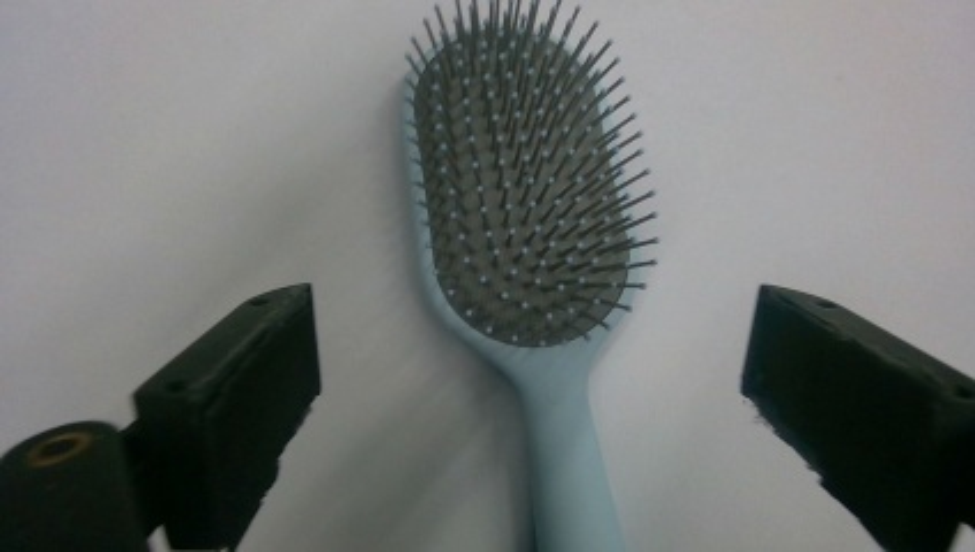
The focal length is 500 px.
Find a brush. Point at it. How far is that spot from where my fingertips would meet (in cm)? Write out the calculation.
Where the fingertips would meet: at (530, 309), depth ≈ 11.4 cm
Brush: at (532, 215), depth ≈ 15.4 cm
Forward = object depth - fingertip depth = 15.4 - 11.4 = 4.0 cm
Right of the fingertips ≈ 0.4 cm
Down from the fingertips ≈ -2.6 cm
Distance = √(forward² + right² + down²) = √(4.0² + 0.4² + (-2.6)²) = 4.8 cm
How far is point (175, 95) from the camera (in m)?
0.180
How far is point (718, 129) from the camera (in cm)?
19.1
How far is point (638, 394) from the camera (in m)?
0.172
